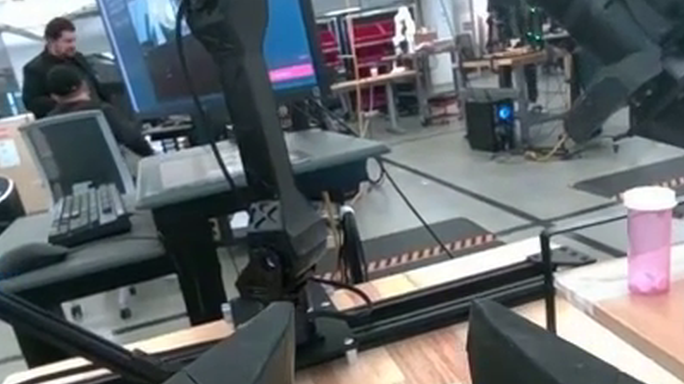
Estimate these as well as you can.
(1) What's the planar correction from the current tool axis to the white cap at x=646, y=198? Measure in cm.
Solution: right: 17 and down: 4
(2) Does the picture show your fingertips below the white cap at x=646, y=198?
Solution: yes
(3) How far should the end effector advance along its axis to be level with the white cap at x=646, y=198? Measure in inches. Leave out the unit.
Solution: 8
